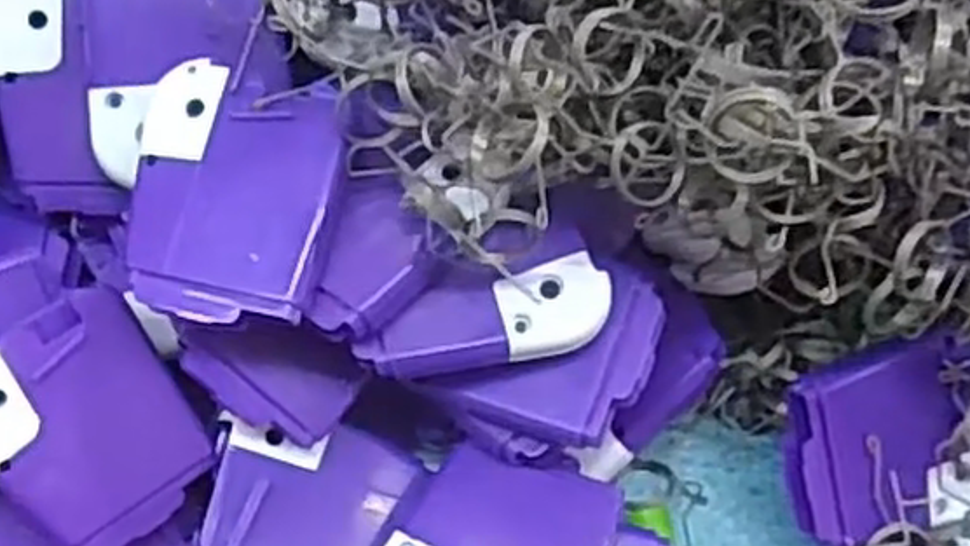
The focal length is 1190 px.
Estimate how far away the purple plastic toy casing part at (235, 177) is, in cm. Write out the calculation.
Edge pixels: (218, 63), (218, 325)
Real span ≈ 6.1 cm
Span in pixels = 325 - 63 = 262 px
Depth = focal length * real span / span in pixels = 1190 * 6.1 / 262 = 27.7 cm
